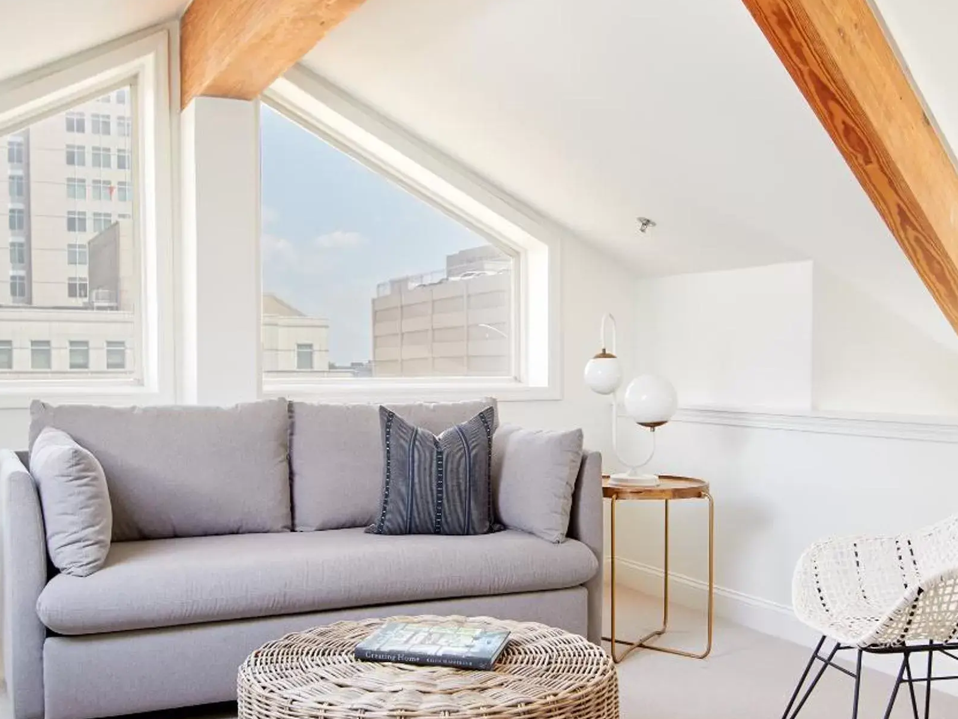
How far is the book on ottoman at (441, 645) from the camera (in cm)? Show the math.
Edge pixels: (364, 638), (505, 649)
Real size ≈ 31.0 cm
Size in pixels = sqrt((505 - 364)^2 + (649 - 638)^2) = 141 px
Focal length ≈ 1170 px
Depth = focal length * real size / size in pixels = 1170 * 31.0 / 141 = 257.2 cm
